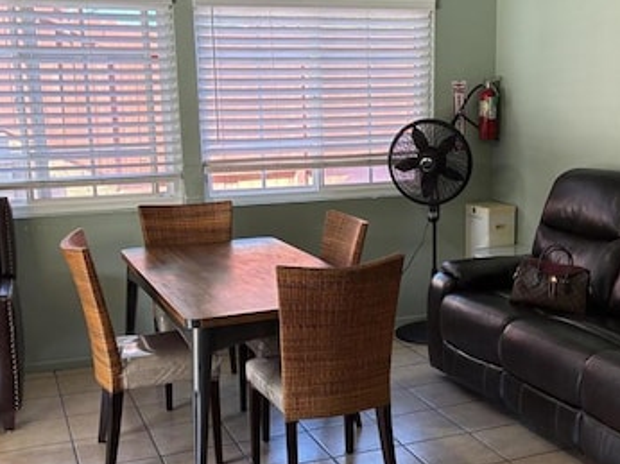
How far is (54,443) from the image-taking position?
362 centimetres

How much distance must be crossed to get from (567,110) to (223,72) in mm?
1967

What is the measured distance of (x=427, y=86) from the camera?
5.24 metres

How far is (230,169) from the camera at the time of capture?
4.88m

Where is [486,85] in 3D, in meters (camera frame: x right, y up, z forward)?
(1.12, 0.93, 5.25)

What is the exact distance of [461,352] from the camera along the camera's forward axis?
12.7ft

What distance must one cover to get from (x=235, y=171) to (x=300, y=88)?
2.07 ft

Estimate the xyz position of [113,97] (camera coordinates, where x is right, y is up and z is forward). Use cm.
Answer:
(-106, 73, 463)

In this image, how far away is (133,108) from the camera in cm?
468

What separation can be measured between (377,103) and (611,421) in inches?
110

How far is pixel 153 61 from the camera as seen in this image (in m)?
4.67

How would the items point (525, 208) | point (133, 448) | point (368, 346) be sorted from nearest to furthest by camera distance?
point (368, 346), point (133, 448), point (525, 208)

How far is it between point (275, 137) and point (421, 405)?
1903 millimetres

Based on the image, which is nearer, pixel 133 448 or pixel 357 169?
pixel 133 448

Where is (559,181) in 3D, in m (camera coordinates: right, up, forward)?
(1.31, 0.26, 4.30)

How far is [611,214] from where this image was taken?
3869 millimetres

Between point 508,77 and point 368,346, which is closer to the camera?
point 368,346

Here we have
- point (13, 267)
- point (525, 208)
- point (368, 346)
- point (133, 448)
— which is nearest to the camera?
point (368, 346)

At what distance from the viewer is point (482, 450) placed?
3.38 m

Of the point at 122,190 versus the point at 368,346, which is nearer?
the point at 368,346

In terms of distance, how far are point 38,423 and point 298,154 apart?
84.2 inches

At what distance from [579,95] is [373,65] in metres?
1.26

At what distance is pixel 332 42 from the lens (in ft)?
16.4
